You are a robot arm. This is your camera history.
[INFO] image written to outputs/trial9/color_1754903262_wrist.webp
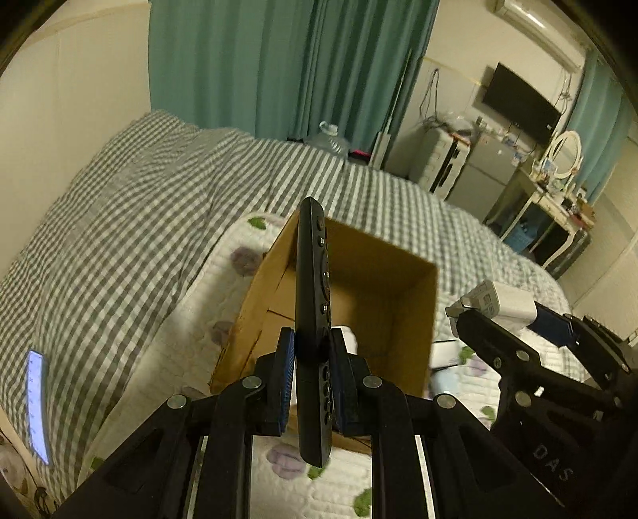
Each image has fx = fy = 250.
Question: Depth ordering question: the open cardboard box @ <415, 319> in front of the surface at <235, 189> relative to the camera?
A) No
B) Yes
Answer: B

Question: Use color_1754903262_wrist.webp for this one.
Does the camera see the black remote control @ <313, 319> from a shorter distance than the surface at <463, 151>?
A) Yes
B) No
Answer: A

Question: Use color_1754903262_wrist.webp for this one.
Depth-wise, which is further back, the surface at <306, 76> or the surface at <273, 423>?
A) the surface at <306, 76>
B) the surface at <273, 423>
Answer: A

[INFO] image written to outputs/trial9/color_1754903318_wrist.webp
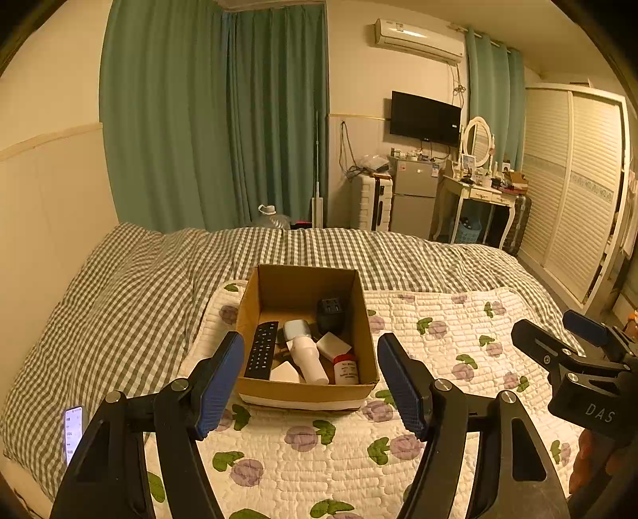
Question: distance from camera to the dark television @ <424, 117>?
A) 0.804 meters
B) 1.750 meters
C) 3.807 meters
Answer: B

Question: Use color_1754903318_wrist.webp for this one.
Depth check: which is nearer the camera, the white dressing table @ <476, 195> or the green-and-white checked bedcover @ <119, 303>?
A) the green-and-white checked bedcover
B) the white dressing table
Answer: A

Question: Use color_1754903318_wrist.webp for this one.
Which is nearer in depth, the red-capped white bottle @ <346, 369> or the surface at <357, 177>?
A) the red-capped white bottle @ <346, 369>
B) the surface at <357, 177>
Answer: A

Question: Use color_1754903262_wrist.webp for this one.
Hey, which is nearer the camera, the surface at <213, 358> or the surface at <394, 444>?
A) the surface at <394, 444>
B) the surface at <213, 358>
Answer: A

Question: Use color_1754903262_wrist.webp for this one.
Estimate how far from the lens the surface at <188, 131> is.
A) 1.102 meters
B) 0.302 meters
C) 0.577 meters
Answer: C

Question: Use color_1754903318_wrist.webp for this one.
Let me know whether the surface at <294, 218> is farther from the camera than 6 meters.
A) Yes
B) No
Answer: B

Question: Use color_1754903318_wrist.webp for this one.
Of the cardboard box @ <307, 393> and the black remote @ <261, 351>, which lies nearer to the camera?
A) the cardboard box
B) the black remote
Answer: A

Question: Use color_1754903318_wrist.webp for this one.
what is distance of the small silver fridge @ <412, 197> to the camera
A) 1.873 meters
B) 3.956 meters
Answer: A

